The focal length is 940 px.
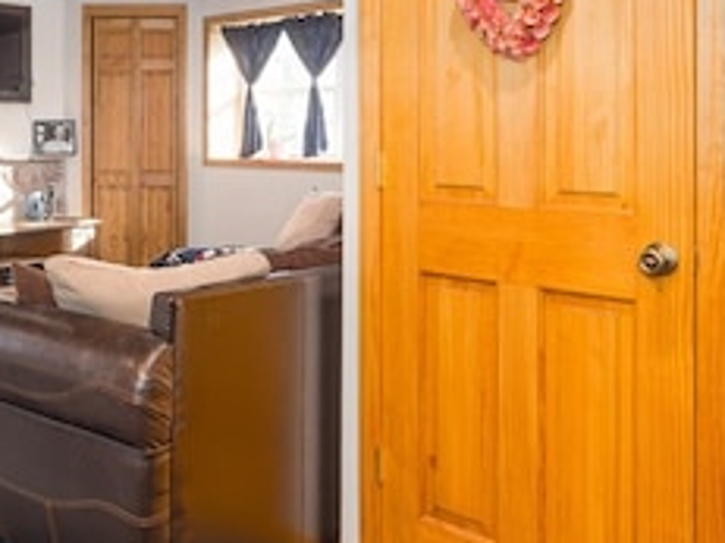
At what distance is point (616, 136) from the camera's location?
2.12 meters

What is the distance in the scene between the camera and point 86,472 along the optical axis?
2291mm

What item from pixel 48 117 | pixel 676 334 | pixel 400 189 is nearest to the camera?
pixel 676 334

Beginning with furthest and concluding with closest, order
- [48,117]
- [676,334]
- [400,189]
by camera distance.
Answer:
[48,117] → [400,189] → [676,334]

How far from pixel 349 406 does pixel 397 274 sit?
406 mm

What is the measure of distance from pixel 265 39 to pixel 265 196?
3.51 ft

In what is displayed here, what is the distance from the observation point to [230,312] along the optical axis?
235cm

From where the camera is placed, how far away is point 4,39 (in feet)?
19.3

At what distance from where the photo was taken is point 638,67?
6.79 ft

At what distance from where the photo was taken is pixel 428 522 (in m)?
2.52

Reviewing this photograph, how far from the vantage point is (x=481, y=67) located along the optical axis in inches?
90.4

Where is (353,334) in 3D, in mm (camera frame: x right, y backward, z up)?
(-40, -2607, -162)

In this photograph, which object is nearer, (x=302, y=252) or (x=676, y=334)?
(x=676, y=334)

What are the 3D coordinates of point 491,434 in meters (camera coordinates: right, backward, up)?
(0.29, -2.39, -0.38)

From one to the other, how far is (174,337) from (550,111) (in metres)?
1.01

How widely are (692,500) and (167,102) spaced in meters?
5.15

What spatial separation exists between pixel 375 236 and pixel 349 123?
0.32 metres

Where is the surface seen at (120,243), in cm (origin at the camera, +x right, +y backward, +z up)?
(-174, -656, 20)

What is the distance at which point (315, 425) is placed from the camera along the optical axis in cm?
274

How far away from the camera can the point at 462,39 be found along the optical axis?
2.32 m

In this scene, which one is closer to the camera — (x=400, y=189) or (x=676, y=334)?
(x=676, y=334)

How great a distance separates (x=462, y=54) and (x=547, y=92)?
0.24m
